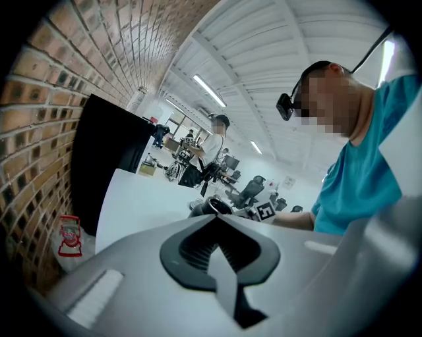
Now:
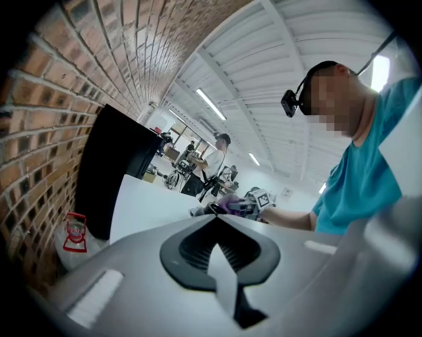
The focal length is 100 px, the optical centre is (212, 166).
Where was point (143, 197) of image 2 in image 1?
[136, 193]
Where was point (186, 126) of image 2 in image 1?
[185, 116]
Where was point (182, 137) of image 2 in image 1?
[181, 128]
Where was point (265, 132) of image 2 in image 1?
[267, 119]
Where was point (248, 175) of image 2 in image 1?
[250, 164]
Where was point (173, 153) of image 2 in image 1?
[172, 144]
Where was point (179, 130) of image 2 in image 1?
[177, 120]
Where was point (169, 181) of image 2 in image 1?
[169, 172]
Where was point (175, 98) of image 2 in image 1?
[172, 87]
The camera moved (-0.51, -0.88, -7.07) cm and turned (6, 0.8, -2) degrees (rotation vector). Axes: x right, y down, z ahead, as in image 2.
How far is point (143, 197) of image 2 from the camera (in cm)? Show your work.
Match in image 1: (136, 193)
Lens distortion: too large to triangulate
Depth ≈ 43.3 cm
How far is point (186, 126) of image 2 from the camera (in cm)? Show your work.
Match in image 1: (185, 116)
Lens distortion: too large to triangulate
Depth ≈ 443.2 cm
